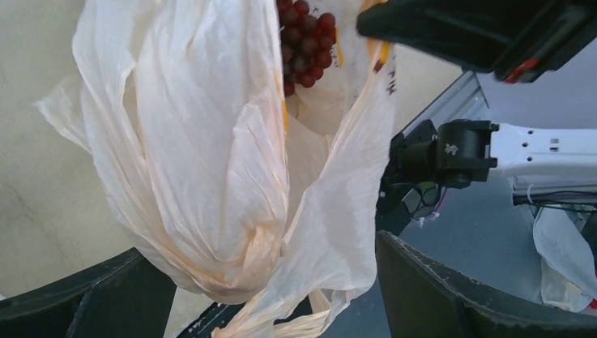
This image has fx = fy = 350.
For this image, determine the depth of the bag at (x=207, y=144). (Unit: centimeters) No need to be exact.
12 cm

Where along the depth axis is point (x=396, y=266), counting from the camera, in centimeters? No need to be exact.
11 cm

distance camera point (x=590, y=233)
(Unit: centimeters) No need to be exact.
115 cm

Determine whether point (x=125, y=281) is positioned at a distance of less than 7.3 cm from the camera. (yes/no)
no

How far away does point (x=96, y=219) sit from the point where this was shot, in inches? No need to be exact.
13 in

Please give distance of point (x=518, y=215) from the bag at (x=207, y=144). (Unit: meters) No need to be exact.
0.84 m

